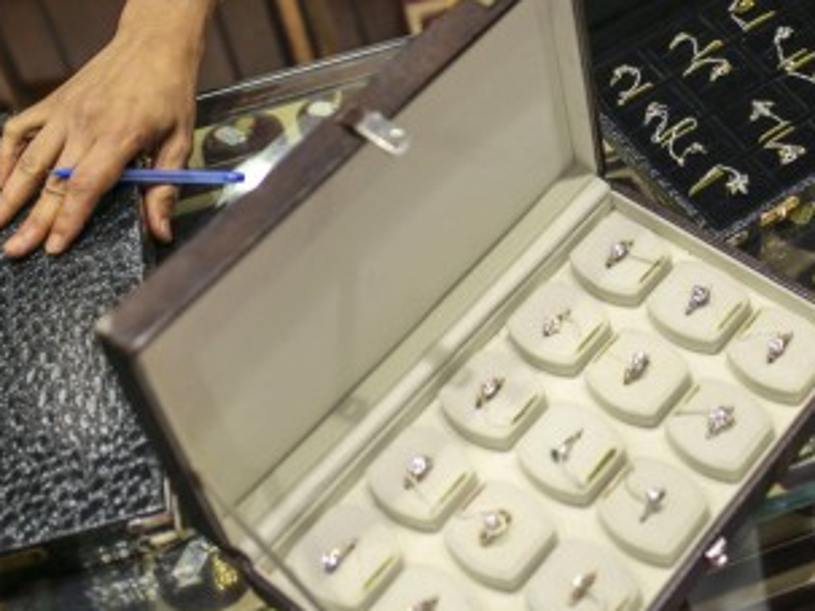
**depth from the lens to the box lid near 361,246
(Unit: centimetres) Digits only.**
102.9

